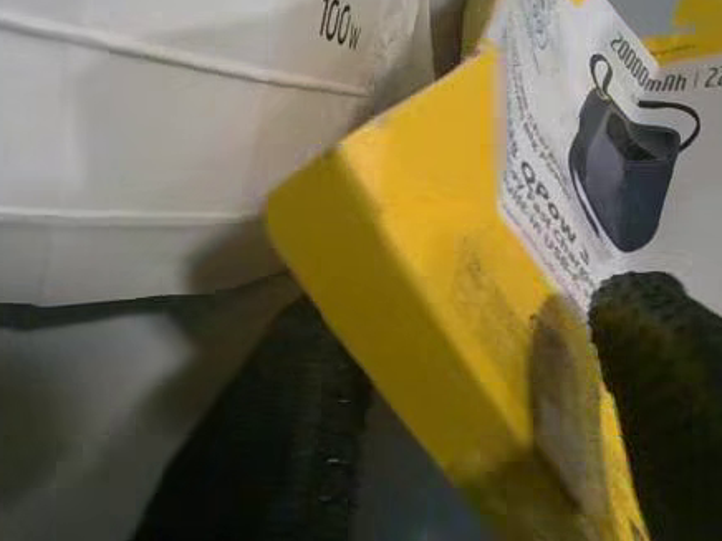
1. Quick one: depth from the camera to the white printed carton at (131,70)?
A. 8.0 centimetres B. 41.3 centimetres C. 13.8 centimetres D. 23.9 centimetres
A.
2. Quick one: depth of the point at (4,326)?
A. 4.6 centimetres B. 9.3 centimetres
B.
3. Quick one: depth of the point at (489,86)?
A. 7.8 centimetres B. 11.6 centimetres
B.
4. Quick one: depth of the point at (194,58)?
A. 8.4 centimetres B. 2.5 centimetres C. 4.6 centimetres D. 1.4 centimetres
A.
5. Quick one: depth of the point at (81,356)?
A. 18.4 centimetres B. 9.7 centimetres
B.
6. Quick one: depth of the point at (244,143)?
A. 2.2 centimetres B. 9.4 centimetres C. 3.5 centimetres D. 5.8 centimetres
B.
